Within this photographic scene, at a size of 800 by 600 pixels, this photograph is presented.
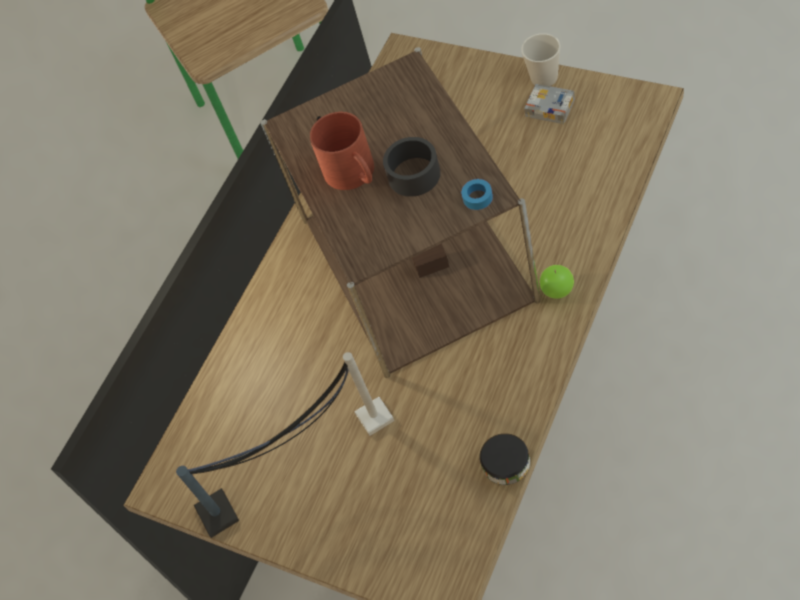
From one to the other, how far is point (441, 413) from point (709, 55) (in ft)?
6.341

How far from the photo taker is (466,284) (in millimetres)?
2236

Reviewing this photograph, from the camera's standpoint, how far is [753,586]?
268.2cm

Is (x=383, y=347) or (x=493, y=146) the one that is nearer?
(x=383, y=347)

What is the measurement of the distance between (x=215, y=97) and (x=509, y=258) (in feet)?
4.557

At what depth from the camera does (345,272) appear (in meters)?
1.926

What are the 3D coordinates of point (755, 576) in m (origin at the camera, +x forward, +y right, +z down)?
(2.693, 0.821, 0.639)

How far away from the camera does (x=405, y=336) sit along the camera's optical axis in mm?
2199

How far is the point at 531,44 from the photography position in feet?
8.031

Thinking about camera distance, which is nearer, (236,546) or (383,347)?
(236,546)

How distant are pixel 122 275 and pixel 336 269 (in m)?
1.397

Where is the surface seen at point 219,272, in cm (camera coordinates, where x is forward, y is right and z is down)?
(239.9, -37.1, -5.7)

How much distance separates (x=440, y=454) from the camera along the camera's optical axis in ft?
6.771

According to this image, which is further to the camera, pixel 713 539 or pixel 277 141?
pixel 713 539

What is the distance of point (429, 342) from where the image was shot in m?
2.182

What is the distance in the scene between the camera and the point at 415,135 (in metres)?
2.057

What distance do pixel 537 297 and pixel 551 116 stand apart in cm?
44.2
